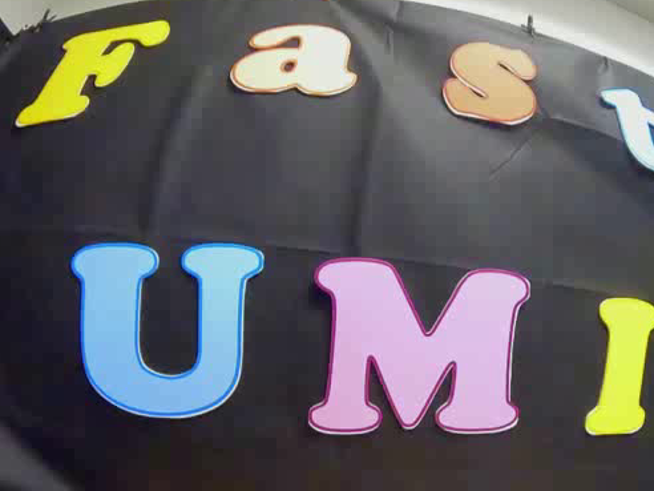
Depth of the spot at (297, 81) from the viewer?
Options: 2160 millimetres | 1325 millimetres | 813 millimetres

813 millimetres

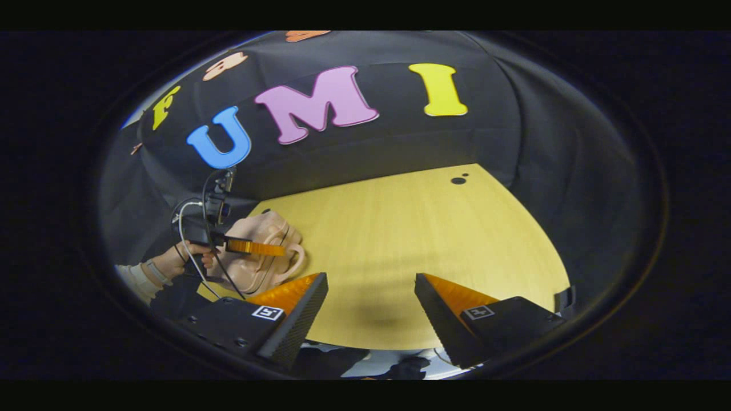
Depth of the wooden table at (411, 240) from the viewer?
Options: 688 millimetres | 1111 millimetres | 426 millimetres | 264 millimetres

426 millimetres

